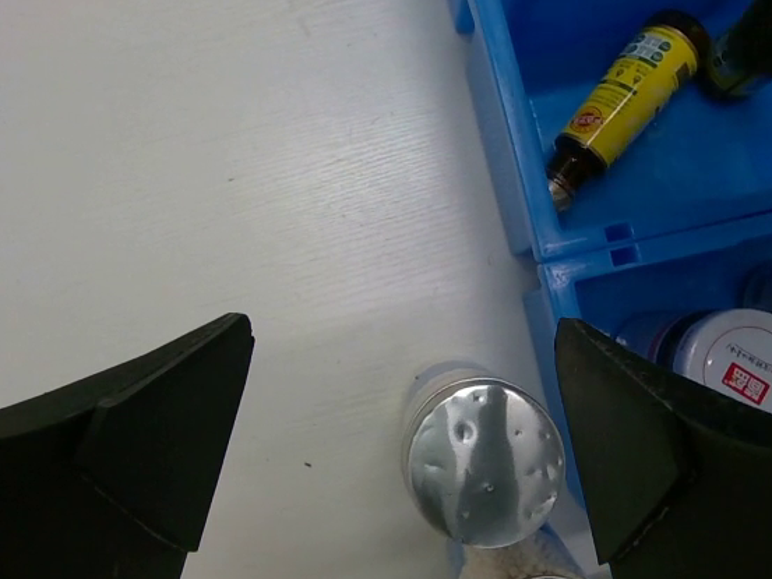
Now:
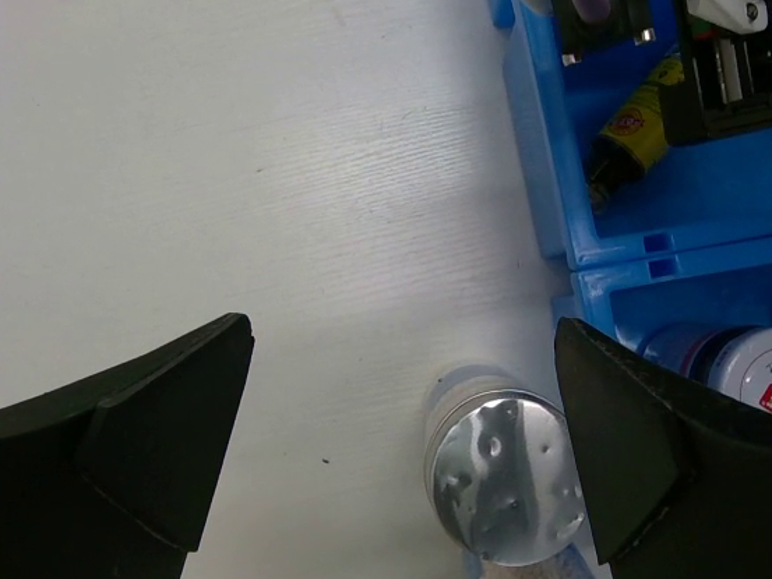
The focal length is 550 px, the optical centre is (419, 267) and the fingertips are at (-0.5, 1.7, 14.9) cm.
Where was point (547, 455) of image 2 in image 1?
[520, 438]
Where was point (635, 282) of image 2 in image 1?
[599, 271]
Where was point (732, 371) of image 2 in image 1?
[694, 353]
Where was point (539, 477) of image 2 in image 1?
[512, 460]
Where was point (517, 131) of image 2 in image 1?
[482, 133]
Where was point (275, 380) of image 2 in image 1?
[255, 386]
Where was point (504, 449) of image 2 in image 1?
[477, 434]
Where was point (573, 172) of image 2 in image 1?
[535, 169]
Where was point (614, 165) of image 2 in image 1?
[577, 161]
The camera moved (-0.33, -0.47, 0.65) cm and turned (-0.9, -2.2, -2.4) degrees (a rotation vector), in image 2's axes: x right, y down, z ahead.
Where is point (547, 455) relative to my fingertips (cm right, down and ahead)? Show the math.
Same point in image 1: (520, 438)
Lens distortion: small
Without the rotation = (520, 438) rotated by (0.9, 2.2, 2.4) degrees = (534, 434)
Disparity in y = 434 - 455 = -21 px
Pixels from centre = 434 - 267 = 167 px
Depth = (focal length · move down - pixels from centre · move ahead) / disparity = (550 · (-0.47) - 167 · 0.65) / (-21) = (-258.5 - 108.55) / (-21) = -367.05 / (-21) = 17.5 cm
Right of the camera = (x - centre x) · depth / focal length = (547 - 419) · 17.5 / 550 = 4.1 cm
Down from the camera = (y - centre y) · depth / focal length = (455 - 267) · 17.5 / 550 = 6.0 cm
From the fingertips = (right, down, depth) - fingertips = (4.1, 6.0, 17.5) - (-0.5, 1.7, 14.9) = (4.6, 4.3, 2.6) cm
Would the fingertips close on that exact spot? no
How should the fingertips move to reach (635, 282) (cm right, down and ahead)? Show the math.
Same point in image 1: (599, 271)
Lens distortion: small, but the point shifts too little to triangulate reliably
Depth ≈ 22.3 cm
Right of the camera = (x - centre x) · depth / focal length = (635 - 419) · 22.3 / 550 = 8.8 cm
Down from the camera = (y - centre y) · depth / focal length = (282 - 267) · 22.3 / 550 = 0.6 cm
From the fingertips = (right, down, depth) - fingertips = (8.8, 0.6, 22.3) - (-0.5, 1.7, 14.9) = (9.3, -1.1, 7.4) cm
Would the fingertips close on that exact spot? no
